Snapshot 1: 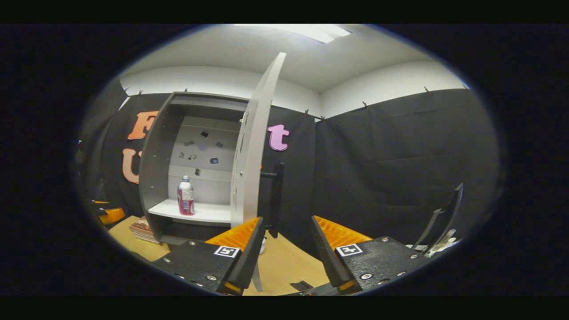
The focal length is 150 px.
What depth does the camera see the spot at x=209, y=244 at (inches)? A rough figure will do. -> 3 inches.
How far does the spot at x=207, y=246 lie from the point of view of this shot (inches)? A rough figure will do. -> 3 inches.
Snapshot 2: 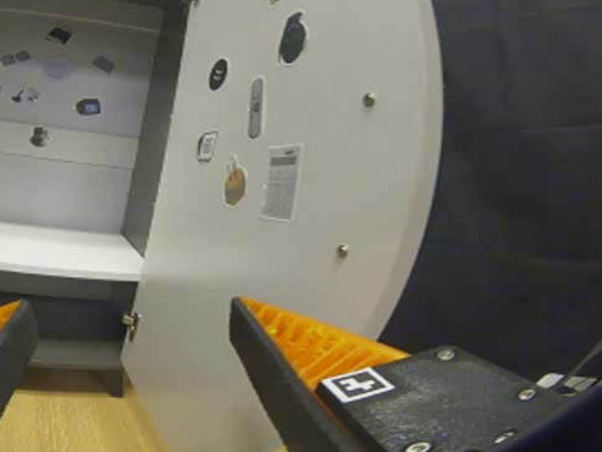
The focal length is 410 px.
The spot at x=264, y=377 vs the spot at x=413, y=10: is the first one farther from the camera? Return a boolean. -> False
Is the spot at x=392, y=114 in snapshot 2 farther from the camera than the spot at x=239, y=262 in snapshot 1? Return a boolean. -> True
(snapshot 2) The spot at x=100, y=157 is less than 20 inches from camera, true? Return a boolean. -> False
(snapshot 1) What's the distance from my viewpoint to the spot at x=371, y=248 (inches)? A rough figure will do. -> 2 inches.
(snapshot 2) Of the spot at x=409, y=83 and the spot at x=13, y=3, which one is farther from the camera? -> The spot at x=13, y=3.
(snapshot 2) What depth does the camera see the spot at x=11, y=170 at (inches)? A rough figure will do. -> 27 inches.
